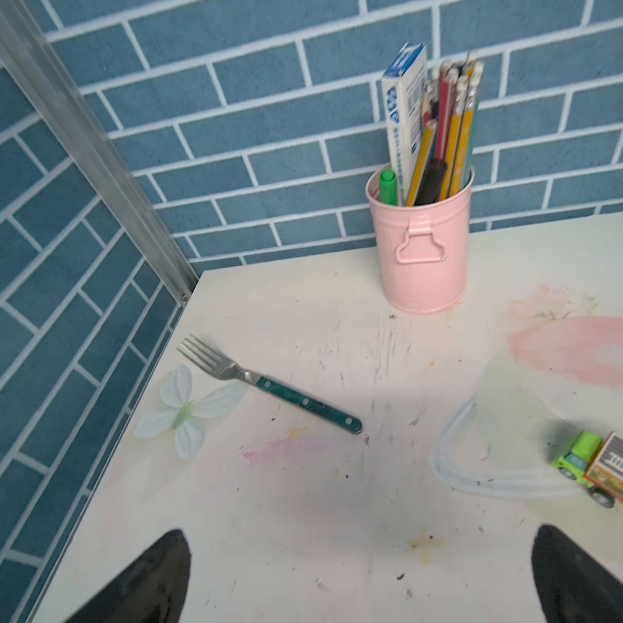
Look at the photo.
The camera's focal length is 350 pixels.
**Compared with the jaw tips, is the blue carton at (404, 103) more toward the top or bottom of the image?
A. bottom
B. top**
B. top

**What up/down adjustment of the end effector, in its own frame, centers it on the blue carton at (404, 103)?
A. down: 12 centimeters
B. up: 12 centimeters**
B. up: 12 centimeters

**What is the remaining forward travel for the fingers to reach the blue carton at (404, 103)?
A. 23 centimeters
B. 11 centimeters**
A. 23 centimeters

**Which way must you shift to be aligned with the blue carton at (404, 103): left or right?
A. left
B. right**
B. right

